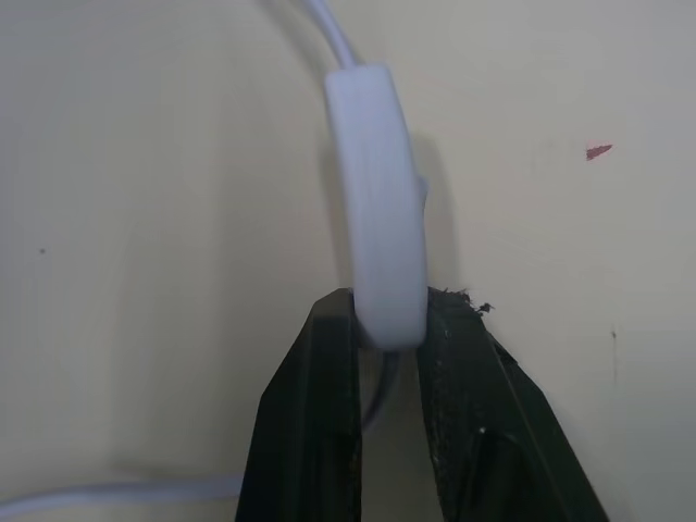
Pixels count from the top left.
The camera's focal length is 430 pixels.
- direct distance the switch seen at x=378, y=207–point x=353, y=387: 3.1 centimetres
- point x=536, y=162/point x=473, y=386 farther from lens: Point x=536, y=162
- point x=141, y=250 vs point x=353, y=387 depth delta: 5.3 centimetres
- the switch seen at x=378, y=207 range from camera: 7.6 centimetres
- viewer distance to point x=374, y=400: 9.2 centimetres
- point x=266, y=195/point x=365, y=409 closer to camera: Point x=365, y=409
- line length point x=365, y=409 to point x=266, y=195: 6.2 centimetres
